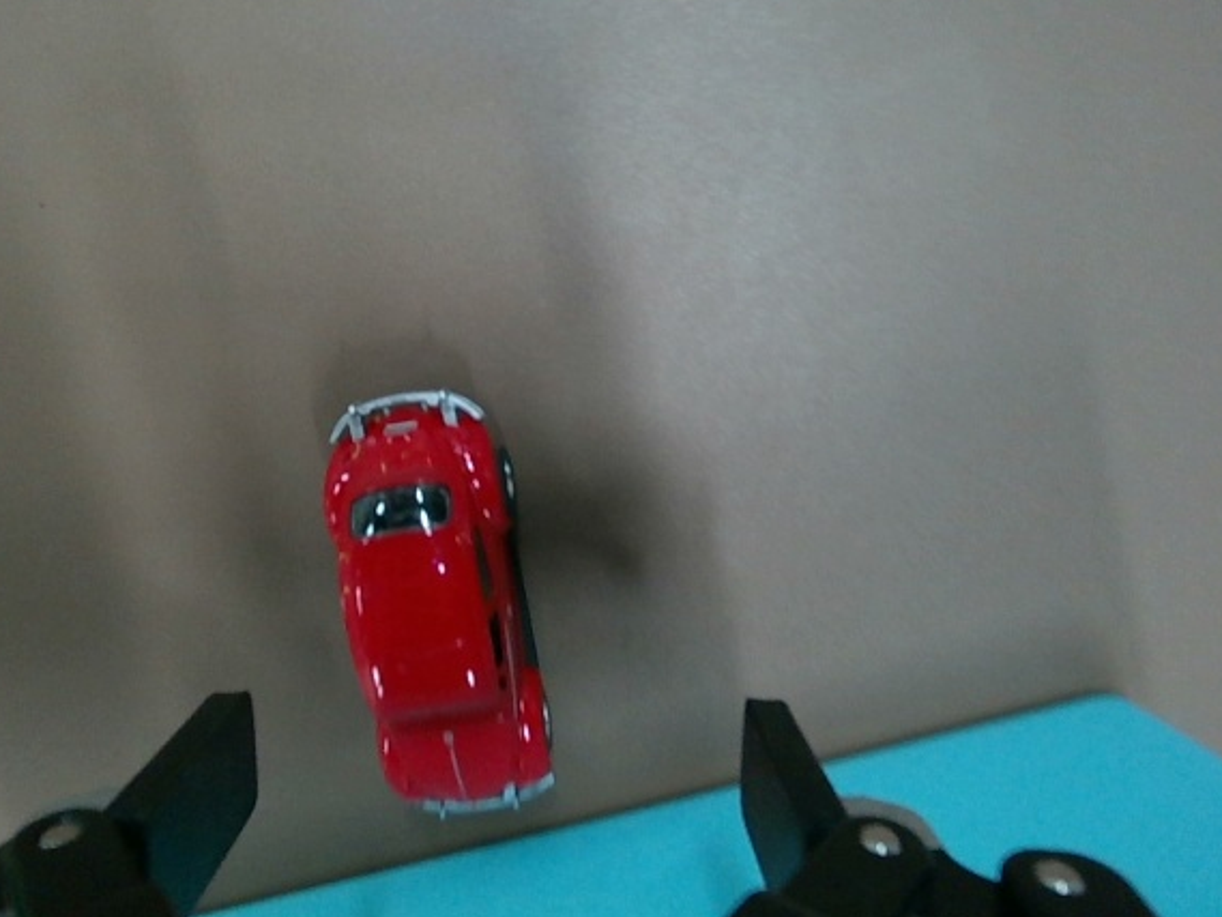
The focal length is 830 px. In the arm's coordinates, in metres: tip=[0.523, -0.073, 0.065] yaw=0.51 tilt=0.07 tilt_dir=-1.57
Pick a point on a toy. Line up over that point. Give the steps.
Toy: at (419, 510)
Spot straight below the gripper: (523, 617)
Error right in the image ≈ -0.023 m
Error up in the image ≈ 0.032 m
Image right, in the arm's axes = (cos(yaw), sin(yaw)) = (cos(0.51), sin(0.51)) = (0.873, 0.488)
Image up, in the arm's axes = (-sin(yaw), cos(yaw)) = (-0.488, 0.873)
Move = error right × image right + error up × image up = -0.023 × (0.873, 0.488) + 0.032 × (-0.488, 0.873) = (-0.036, 0.017) m
Target = tip + move = (0.523, -0.073) + (-0.036, 0.017) = (0.487, -0.056) m
Distance to move = √((-0.036)² + 0.017²) = 0.040 m
Lined up to begin with (within 0.02 m)? 0.040 ≥ 0.02, so no
